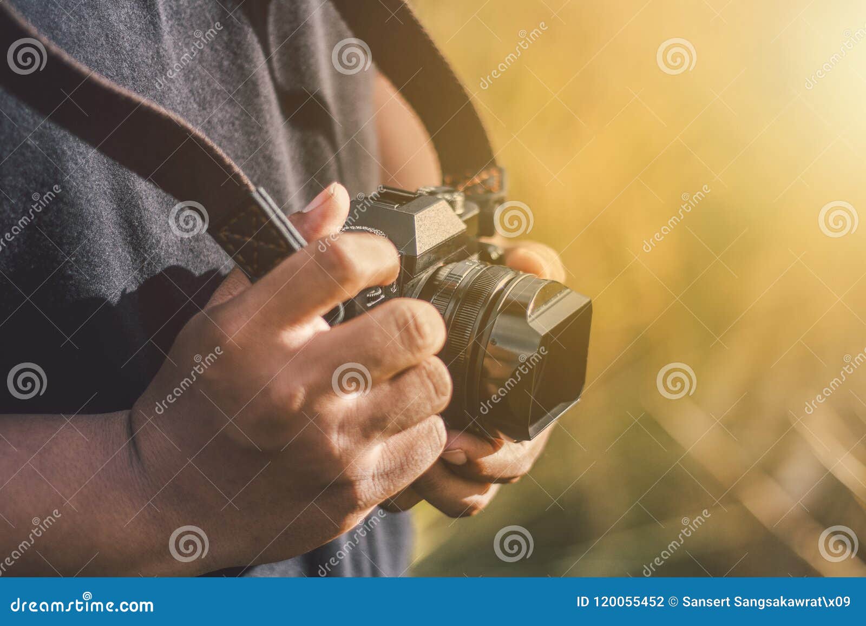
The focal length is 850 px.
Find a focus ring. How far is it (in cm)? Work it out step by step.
Pixel: (470, 321)
Edges: (454, 396), (489, 266)
Apparent size = sqrt((489 - 454)^2 + (396 - 266)^2) = 135 px
Physical size ≈ 4.9 cm
Distance from the camera = focal length * physical size / apparent size = 850 * 4.9 / 135 = 30.9 cm
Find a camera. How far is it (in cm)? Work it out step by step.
Pixel: (480, 311)
Edges: (382, 187), (561, 413)
Apparent size = sqrt((561 - 382)^2 + (413 - 187)^2) = 288 px
Physical size ≈ 10.6 cm
Distance from the camera = focal length * physical size / apparent size = 850 * 10.6 / 288 = 31.3 cm
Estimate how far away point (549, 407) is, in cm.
32.1
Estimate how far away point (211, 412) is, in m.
0.260
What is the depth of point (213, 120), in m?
0.328
